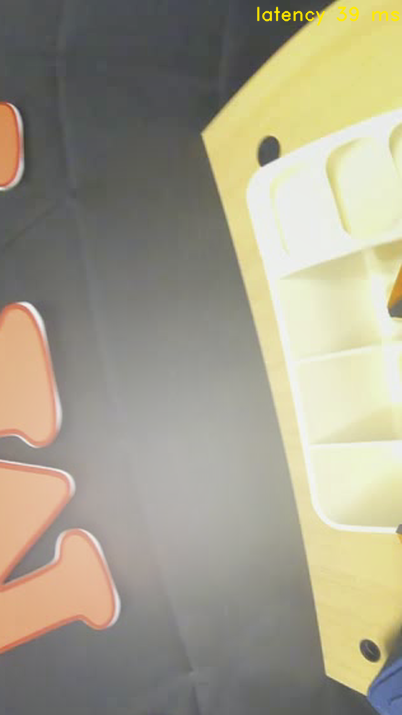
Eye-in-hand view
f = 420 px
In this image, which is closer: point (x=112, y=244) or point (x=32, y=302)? point (x=32, y=302)
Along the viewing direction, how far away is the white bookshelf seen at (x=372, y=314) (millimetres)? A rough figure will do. 417 millimetres
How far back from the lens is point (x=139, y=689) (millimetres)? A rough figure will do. 374 millimetres
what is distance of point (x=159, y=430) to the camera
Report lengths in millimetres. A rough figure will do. 475 millimetres
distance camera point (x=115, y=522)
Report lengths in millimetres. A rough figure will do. 410 millimetres
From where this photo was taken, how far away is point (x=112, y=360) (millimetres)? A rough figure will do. 445 millimetres
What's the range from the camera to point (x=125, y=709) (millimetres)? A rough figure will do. 351 millimetres
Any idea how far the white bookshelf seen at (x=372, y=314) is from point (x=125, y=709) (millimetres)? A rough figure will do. 574 millimetres
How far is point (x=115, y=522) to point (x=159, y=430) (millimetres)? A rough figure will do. 122 millimetres
